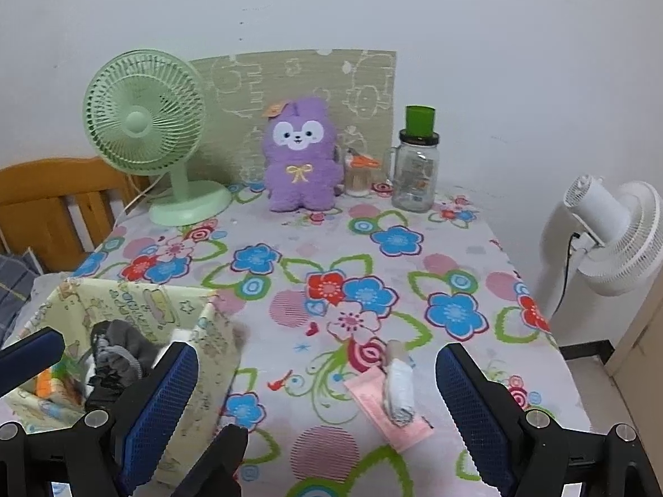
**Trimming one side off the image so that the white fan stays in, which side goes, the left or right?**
left

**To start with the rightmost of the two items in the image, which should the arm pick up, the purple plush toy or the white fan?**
the white fan

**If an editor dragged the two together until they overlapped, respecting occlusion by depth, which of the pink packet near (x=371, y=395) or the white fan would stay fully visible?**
the pink packet

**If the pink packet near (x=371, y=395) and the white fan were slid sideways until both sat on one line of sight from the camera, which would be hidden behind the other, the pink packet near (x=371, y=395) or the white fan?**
the white fan

